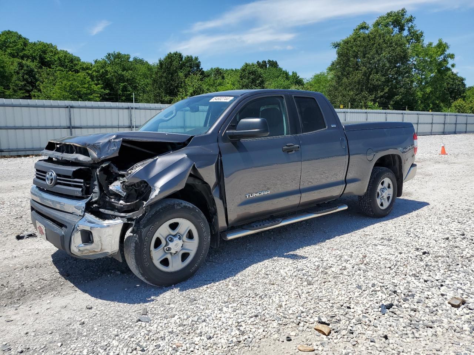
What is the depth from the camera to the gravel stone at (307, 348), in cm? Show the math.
Edge pixels: (297, 347), (314, 348)
Actual size parallel to the image plane: about 12.3 cm
Size in pixels = sqrt((314 - 297)^2 + (348 - 347)^2) = 17 px
Focal length: about 370 px
Distance from the camera = focal length * actual size / size in pixels = 370 * 12.3 / 17 = 267.7 cm
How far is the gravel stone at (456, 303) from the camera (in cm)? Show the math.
Edge pixels: (448, 300), (464, 304)
Actual size parallel to the image plane: about 14.1 cm
Size in pixels = sqrt((464 - 448)^2 + (304 - 300)^2) = 16 px
Distance from the camera = focal length * actual size / size in pixels = 370 * 14.1 / 16 = 326.1 cm
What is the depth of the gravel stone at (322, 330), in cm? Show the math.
Edge pixels: (315, 325), (330, 333)
Actual size parallel to the image plane: about 12.9 cm
Size in pixels = sqrt((330 - 315)^2 + (333 - 325)^2) = 17 px
Distance from the camera = focal length * actual size / size in pixels = 370 * 12.9 / 17 = 280.8 cm
